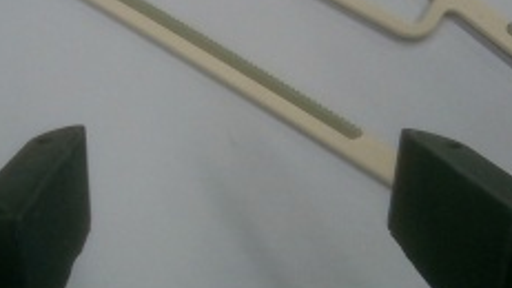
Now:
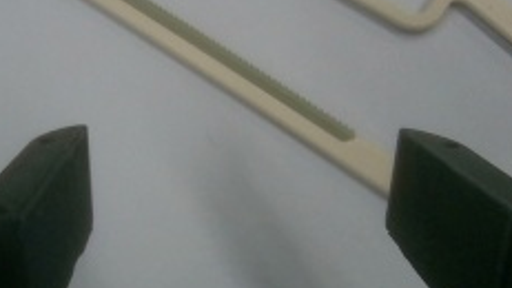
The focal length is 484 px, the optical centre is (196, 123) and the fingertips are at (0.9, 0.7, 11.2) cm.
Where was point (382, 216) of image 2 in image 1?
[384, 215]
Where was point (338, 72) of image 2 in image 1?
[344, 76]
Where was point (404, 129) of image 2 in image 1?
[406, 129]
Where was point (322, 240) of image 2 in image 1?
[336, 229]
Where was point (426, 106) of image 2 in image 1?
[426, 106]
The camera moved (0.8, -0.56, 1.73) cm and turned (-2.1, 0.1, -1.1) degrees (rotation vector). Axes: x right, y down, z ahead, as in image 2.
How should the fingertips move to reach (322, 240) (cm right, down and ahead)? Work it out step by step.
In image 1: (336, 229)
Lens distortion: small
With the camera's turn undone = (336, 229) rotated by (2.1, -0.1, 1.1) degrees = (332, 213)
Shift in y = 213 - 240 = -27 px
Pixels from centre = 213 - 123 = 90 px
Depth = (focal length · move down - pixels from centre · move ahead) / shift = (484 · (-0.56) - 90 · 1.73) / (-27) = (-271.04 - 155.7) / (-27) = -426.74 / (-27) = 15.8 cm
Right of the camera = (x - centre x) · depth / focal length = (322 - 196) · 15.8 / 484 = 4.1 cm
Down from the camera = (y - centre y) · depth / focal length = (240 - 123) · 15.8 / 484 = 3.8 cm
From the fingertips = (right, down, depth) - fingertips = (4.1, 3.8, 15.8) - (0.9, 0.7, 11.2) = (3.2, 3.1, 4.6) cm
Is that point where the fingertips would close? no
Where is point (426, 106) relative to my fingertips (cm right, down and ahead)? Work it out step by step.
In image 1: (426, 106)
Lens distortion: small
With the camera's turn undone = (426, 106) rotated by (2.1, -0.1, 1.1) degrees = (426, 93)
Shift in y = 93 - 106 = -13 px
Pixels from centre = 93 - 123 = -30 px
Depth = (focal length · move down - pixels from centre · move ahead) / shift = (484 · (-0.56) - (-30) · 1.73) / (-13) = (-271.04 - (-51.9)) / (-13) = -219.14 / (-13) = 16.9 cm
Right of the camera = (x - centre x) · depth / focal length = (426 - 196) · 16.9 / 484 = 8.0 cm
Down from the camera = (y - centre y) · depth / focal length = (106 - 123) · 16.9 / 484 = -0.6 cm
From the fingertips = (right, down, depth) - fingertips = (8.0, -0.6, 16.9) - (0.9, 0.7, 11.2) = (7.1, -1.3, 5.7) cm
Is that point where the fingertips would close? no
